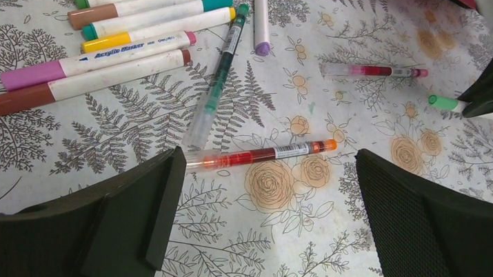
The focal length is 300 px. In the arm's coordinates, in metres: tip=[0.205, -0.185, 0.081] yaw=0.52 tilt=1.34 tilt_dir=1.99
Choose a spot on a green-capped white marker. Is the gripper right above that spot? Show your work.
Green-capped white marker: at (443, 103)
Spot straight below the gripper: (229, 181)
Gap right in the image ~ 0.203 m
Gap up in the image ~ 0.090 m
Image right, in the arm's axes = (cos(yaw), sin(yaw)) = (cos(0.52), sin(0.52)) = (0.868, 0.497)
Image up, in the arm's axes = (-sin(yaw), cos(yaw)) = (-0.497, 0.868)
Move = gap right * image right + gap up * image up = 0.203 * (0.868, 0.497) + 0.090 * (-0.497, 0.868) = (0.131, 0.179) m
Target = tip + move = (0.205, -0.185) + (0.131, 0.179) = (0.336, -0.006) m
Distance to move = sqrt(0.131**2 + 0.179**2) = 0.222 m
Lined up (within 0.02 m)? 0.222 >= 0.02, so no
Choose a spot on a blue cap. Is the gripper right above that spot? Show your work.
Blue cap: at (217, 1)
Spot straight below the gripper: (229, 181)
Gap right in the image ~ -0.025 m
Gap up in the image ~ 0.150 m
Image right, in the arm's axes = (cos(yaw), sin(yaw)) = (cos(0.52), sin(0.52)) = (0.868, 0.497)
Image up, in the arm's axes = (-sin(yaw), cos(yaw)) = (-0.497, 0.868)
Move = gap right * image right + gap up * image up = -0.025 * (0.868, 0.497) + 0.150 * (-0.497, 0.868) = (-0.096, 0.118) m
Target = tip + move = (0.205, -0.185) + (-0.096, 0.118) = (0.109, -0.067) m
Distance to move = sqrt((-0.096)**2 + 0.118**2) = 0.152 m
Lined up (within 0.02 m)? 0.152 >= 0.02, so no
